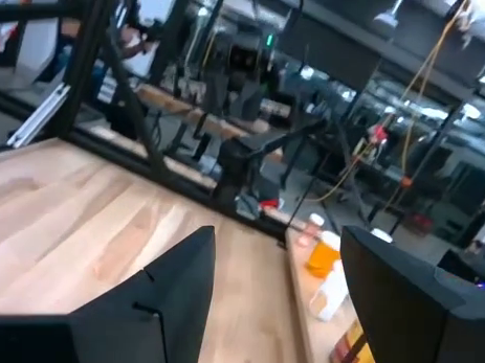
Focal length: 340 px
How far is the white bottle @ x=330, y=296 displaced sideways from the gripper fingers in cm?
8.4 to the right
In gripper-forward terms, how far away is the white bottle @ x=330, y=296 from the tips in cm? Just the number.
26.5
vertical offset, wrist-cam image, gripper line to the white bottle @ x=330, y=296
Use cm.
23.2 down
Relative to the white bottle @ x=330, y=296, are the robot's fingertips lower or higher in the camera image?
higher
